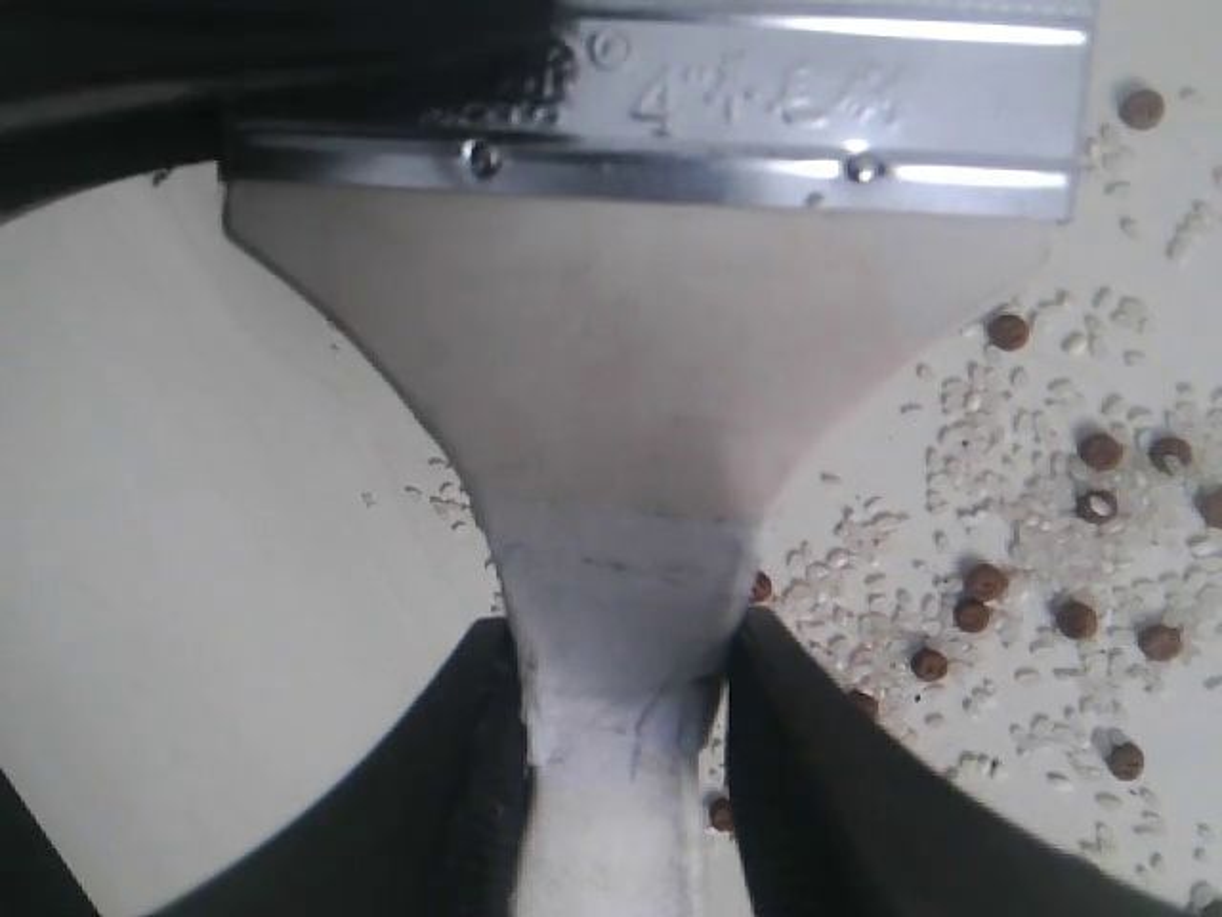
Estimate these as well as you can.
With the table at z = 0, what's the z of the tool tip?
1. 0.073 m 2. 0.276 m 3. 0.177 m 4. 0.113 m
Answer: 4
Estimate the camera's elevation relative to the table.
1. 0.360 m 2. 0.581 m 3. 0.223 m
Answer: 3
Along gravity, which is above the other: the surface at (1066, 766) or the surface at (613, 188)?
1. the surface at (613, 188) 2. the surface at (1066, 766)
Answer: 1
